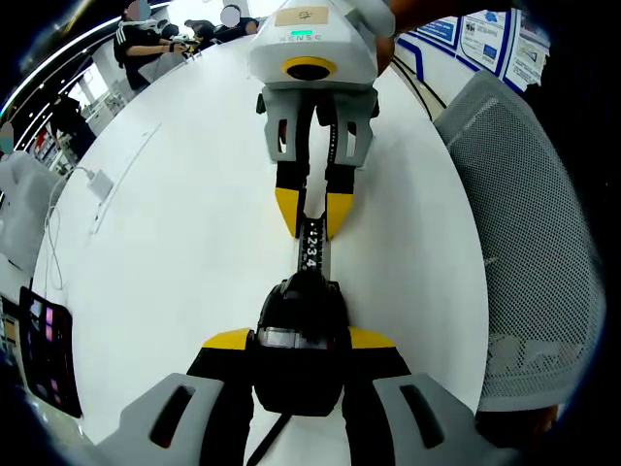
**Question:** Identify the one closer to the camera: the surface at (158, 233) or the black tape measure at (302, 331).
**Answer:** The black tape measure at (302, 331).

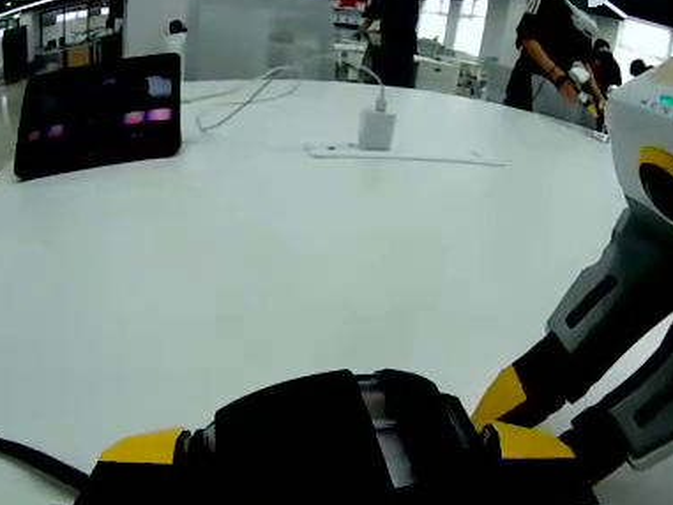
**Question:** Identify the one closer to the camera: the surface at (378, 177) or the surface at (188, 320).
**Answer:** The surface at (188, 320).

